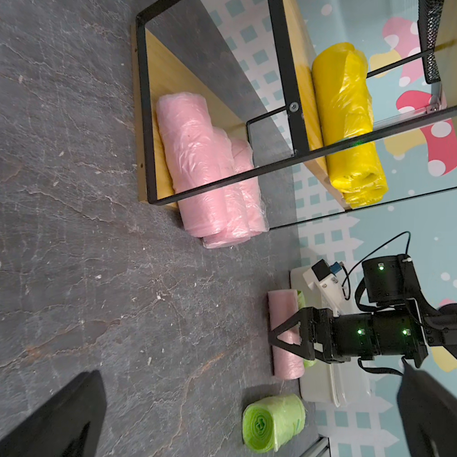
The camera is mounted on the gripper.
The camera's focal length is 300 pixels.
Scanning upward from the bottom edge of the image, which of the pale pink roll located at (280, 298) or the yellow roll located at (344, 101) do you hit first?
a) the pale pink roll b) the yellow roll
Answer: a)
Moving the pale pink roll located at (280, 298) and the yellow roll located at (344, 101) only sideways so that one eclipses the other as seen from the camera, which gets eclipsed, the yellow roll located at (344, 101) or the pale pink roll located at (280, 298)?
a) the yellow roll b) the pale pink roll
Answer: b)
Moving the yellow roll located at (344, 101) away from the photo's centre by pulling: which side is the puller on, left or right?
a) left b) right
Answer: b)
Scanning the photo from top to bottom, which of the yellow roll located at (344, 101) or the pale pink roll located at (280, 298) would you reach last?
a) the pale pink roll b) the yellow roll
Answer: a)
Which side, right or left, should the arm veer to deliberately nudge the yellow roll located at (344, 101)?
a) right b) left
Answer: a)
